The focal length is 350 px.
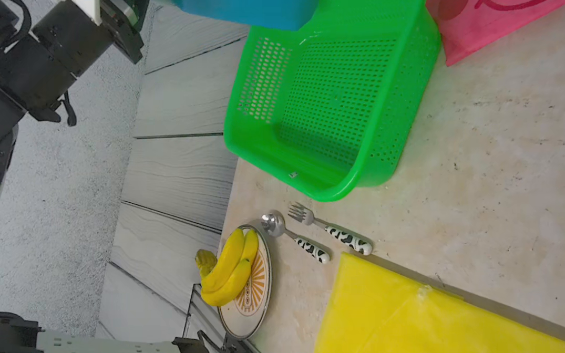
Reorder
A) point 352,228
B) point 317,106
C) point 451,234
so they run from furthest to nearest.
point 317,106, point 352,228, point 451,234

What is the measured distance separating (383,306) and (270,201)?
0.984ft

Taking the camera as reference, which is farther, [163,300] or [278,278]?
[163,300]

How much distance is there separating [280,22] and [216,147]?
411 millimetres

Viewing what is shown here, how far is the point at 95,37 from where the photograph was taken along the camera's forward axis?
1.141ft

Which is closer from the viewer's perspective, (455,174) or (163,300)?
(455,174)

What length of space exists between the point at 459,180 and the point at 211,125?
1.800ft

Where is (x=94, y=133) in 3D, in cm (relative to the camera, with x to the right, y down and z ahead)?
(-38.0, -8.0, 70.5)

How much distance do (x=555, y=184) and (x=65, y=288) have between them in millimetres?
824

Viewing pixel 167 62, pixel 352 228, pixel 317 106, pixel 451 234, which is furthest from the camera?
pixel 167 62

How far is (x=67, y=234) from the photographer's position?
2.312 ft

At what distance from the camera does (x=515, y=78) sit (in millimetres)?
359

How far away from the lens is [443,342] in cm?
34.5

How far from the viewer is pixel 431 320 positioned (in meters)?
0.359

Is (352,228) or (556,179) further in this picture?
(352,228)

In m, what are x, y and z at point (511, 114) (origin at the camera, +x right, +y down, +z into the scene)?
(0.225, -0.057, 0.356)

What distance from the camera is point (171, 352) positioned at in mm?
516

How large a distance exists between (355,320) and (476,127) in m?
0.249

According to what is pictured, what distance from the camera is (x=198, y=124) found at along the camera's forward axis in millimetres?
779

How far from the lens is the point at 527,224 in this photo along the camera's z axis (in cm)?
32.6

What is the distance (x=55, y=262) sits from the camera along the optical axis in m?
0.701

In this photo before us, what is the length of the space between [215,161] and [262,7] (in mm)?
440

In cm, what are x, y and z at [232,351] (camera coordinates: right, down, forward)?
(-9.2, 29.8, 63.2)
